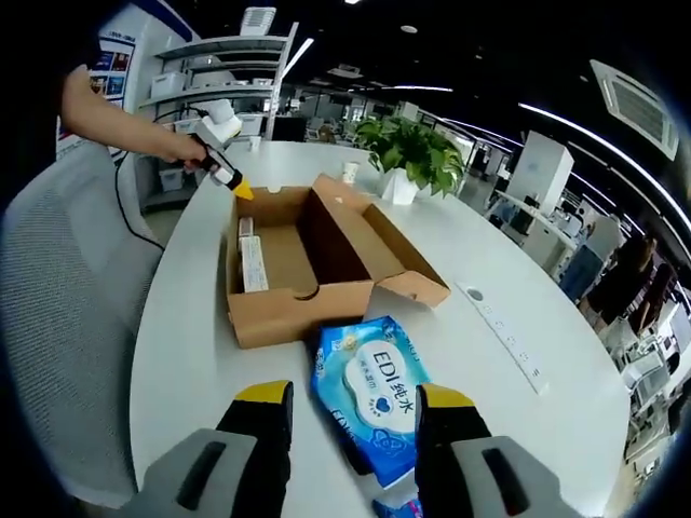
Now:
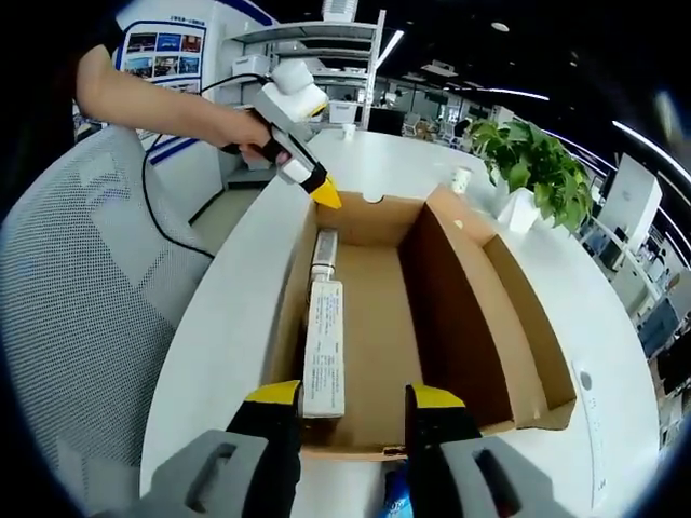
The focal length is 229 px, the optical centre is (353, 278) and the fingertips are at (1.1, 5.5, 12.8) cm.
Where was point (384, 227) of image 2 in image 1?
[284, 209]
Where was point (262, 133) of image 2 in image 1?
[202, 151]
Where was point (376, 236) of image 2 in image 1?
[278, 216]
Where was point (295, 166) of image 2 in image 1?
[223, 172]
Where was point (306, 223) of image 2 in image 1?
[232, 212]
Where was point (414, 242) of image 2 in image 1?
[306, 218]
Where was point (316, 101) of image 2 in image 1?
[236, 127]
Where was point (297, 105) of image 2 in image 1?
[224, 131]
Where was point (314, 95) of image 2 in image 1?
[235, 123]
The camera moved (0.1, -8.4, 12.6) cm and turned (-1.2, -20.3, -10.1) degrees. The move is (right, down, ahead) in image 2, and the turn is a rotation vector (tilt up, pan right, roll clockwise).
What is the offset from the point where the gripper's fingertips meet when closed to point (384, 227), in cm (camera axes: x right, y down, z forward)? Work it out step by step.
Match in image 1: (284, 209)
Lens distortion: too large to triangulate
Depth by eye ≈ 32.6 cm
Right of the camera ≈ 4.6 cm
Down from the camera ≈ -7.5 cm
Offset = (right, down, depth) - fingertips = (4.6, -7.5, 32.6) - (1.1, 5.5, 12.8) = (3.5, -13.0, 19.8) cm
Between the fingers? no
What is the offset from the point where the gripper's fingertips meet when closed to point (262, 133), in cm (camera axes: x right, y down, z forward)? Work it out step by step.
Match in image 1: (202, 151)
Lens distortion: too large to triangulate
Depth by eye ≈ 20.2 cm
Right of the camera ≈ -10.0 cm
Down from the camera ≈ -16.1 cm
Offset = (right, down, depth) - fingertips = (-10.0, -16.1, 20.2) - (1.1, 5.5, 12.8) = (-11.1, -21.6, 7.4) cm
Between the fingers? no
